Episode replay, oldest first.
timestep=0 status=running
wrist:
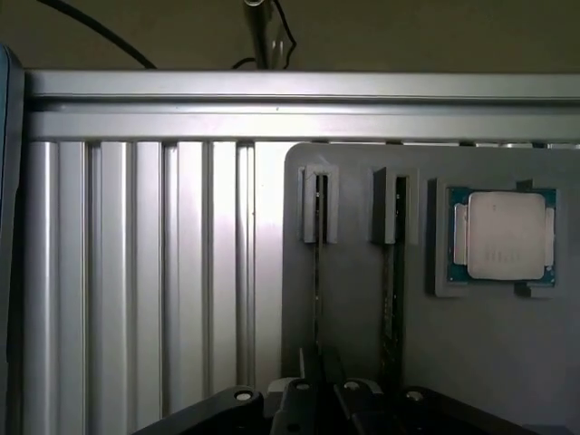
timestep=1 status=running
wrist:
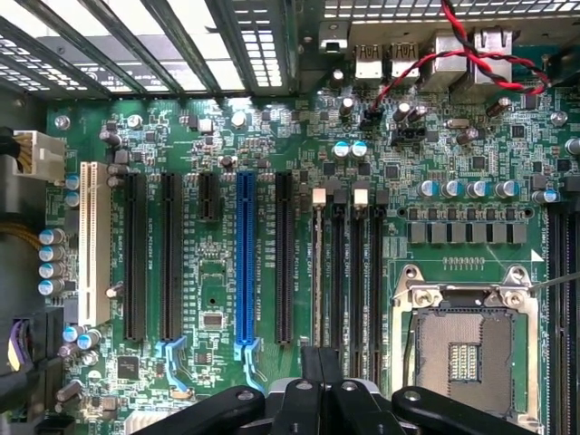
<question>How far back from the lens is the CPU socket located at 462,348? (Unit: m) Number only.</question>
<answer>0.188</answer>
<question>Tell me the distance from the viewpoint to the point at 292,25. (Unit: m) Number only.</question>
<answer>0.134</answer>
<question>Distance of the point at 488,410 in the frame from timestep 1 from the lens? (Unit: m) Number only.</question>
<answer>0.186</answer>
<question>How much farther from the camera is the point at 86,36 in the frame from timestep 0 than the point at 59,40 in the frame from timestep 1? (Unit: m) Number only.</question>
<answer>0.907</answer>
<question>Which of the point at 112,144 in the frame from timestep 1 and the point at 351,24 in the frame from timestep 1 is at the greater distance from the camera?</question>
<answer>point at 112,144 in the frame from timestep 1</answer>
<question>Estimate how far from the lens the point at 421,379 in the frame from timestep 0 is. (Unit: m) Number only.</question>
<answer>0.182</answer>
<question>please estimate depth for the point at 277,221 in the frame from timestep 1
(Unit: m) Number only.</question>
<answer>0.187</answer>
